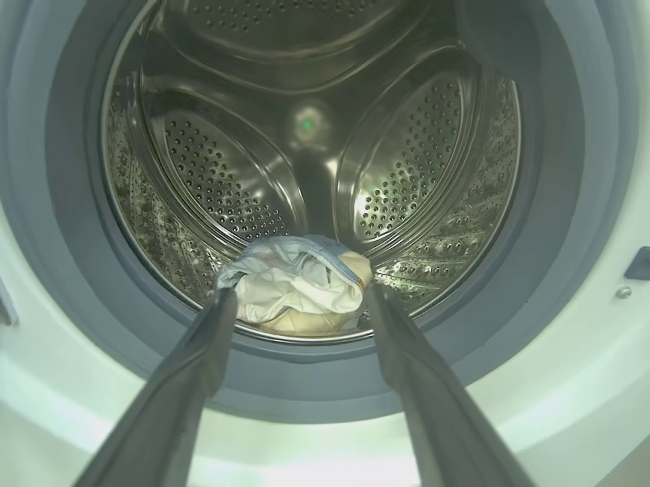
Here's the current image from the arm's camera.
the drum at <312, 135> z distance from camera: 18.7 inches.
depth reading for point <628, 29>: 5.0 inches.
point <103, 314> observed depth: 7.6 inches.
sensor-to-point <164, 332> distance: 9.1 inches.
